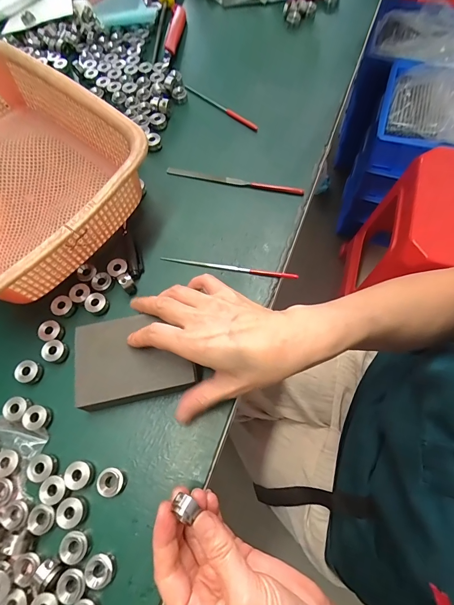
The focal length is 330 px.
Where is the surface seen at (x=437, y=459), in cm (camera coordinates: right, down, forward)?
(12.9, 9.6, 20.3)

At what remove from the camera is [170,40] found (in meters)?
0.454

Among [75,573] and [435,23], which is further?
[435,23]

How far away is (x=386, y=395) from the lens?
0.358 metres

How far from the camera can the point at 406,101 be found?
2.654 ft

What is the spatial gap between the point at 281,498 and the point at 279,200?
37.8cm

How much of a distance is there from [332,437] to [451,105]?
2.581ft

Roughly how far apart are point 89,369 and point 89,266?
110 mm

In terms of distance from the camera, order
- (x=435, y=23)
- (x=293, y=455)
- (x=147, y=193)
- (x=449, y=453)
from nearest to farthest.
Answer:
1. (x=449, y=453)
2. (x=147, y=193)
3. (x=293, y=455)
4. (x=435, y=23)

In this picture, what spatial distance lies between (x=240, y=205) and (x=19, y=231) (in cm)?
24.1

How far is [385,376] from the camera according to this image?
383 mm

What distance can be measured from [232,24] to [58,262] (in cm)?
46.8

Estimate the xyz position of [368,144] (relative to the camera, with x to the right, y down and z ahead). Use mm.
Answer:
(371, -412, 868)

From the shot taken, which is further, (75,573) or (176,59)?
(176,59)

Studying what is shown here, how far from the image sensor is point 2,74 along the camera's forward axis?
1.251ft

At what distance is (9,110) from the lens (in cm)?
41.4

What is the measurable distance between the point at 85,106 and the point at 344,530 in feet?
1.669

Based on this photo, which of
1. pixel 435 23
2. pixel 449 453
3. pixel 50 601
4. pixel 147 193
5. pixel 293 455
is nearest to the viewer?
pixel 449 453

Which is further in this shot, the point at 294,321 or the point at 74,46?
the point at 74,46

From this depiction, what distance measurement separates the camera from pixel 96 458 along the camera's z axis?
0.273m

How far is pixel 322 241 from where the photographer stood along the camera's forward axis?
1.114m

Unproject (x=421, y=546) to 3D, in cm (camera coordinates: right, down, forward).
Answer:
(11.6, 14.5, 19.7)

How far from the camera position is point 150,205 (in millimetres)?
368
